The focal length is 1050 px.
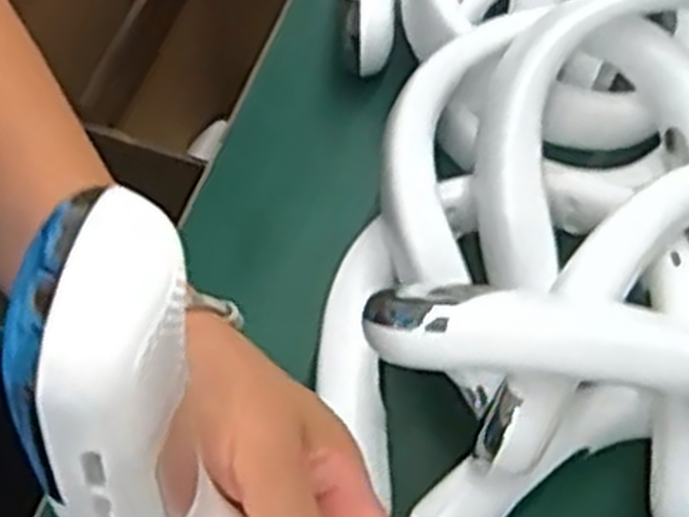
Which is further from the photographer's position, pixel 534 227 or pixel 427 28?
pixel 427 28

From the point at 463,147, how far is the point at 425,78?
8.1 cm

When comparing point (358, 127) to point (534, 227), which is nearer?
point (534, 227)

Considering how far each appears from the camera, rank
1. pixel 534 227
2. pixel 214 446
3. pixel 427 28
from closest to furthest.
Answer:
pixel 214 446
pixel 534 227
pixel 427 28

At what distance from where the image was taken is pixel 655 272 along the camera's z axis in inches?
20.65

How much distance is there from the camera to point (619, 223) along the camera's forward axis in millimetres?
524

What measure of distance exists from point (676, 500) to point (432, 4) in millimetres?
302

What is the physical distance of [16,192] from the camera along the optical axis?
37.6 cm

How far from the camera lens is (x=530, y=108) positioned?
0.53 m

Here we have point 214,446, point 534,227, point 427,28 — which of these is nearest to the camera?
point 214,446

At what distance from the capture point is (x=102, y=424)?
22.0cm

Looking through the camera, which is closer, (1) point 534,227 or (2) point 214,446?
(2) point 214,446

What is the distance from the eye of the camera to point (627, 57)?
56.2 centimetres

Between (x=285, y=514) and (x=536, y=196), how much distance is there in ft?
0.80

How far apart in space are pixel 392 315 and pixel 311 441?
0.09m

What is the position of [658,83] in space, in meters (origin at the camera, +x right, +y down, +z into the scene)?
(0.164, -0.091, 0.555)

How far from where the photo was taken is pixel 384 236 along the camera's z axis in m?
0.56

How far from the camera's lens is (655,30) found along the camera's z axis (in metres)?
0.55

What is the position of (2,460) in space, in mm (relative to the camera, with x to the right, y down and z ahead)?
(-250, 148, 765)

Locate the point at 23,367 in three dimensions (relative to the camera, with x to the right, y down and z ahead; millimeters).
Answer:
(-66, 23, 216)

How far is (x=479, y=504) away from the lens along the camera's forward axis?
48.6cm

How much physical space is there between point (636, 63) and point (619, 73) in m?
0.04

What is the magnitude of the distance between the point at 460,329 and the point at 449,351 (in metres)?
0.01
